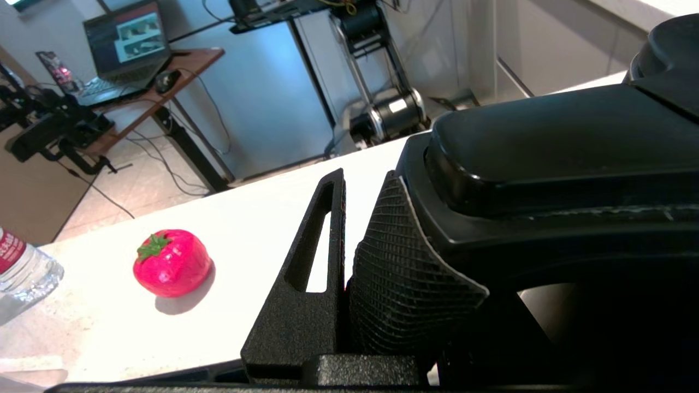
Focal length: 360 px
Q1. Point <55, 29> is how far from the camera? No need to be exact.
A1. Around 2.59 meters.

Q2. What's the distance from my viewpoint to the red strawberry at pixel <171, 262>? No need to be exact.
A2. The camera is 0.37 meters from the red strawberry at pixel <171, 262>.

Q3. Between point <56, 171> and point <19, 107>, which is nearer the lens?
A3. The nearer one is point <19, 107>.

